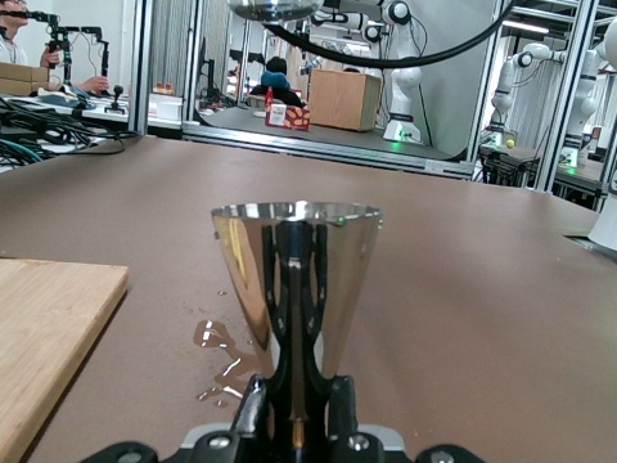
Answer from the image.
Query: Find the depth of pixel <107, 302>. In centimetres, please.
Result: I'd estimate 35.5 centimetres.
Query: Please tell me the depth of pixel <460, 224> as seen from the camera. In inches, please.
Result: Maybe 33.6 inches.
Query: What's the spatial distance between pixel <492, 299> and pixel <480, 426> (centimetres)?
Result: Somewhere around 23.9 centimetres.
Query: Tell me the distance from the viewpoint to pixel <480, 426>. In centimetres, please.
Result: The camera is 29.8 centimetres from pixel <480, 426>.
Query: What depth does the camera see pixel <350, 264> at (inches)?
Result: It's about 4.9 inches away.
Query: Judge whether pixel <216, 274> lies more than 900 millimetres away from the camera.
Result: No.
